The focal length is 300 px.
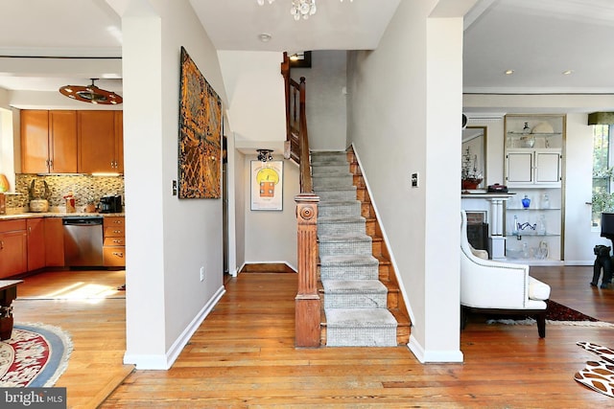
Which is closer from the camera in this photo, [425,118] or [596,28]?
[425,118]

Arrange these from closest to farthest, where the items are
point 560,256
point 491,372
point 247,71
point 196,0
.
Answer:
point 491,372, point 196,0, point 247,71, point 560,256

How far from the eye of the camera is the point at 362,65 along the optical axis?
4188mm

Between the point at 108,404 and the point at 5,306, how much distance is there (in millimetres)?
1436

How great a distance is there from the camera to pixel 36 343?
245 centimetres

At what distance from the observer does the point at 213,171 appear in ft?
10.7

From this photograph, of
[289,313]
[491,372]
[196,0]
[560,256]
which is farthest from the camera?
[560,256]

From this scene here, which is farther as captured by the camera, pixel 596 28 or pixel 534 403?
pixel 596 28

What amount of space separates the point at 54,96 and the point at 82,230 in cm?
222

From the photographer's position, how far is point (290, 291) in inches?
153

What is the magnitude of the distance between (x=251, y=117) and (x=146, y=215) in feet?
8.69

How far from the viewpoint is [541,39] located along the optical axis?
341cm

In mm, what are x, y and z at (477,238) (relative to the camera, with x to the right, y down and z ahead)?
(2973, 586, 5262)

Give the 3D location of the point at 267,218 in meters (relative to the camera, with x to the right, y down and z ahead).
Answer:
(-0.77, 0.28, 5.80)

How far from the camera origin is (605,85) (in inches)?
187

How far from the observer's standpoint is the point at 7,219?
420 cm

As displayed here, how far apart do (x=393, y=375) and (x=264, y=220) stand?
4101 millimetres

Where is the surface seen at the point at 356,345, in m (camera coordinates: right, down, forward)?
(0.40, 1.15, 2.46)

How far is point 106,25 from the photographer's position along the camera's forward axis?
2.87 m

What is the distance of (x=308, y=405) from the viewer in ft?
5.76

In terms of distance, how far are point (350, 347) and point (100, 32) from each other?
12.4 feet

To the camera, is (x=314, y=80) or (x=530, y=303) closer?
(x=530, y=303)

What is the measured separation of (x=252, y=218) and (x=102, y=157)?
9.02ft
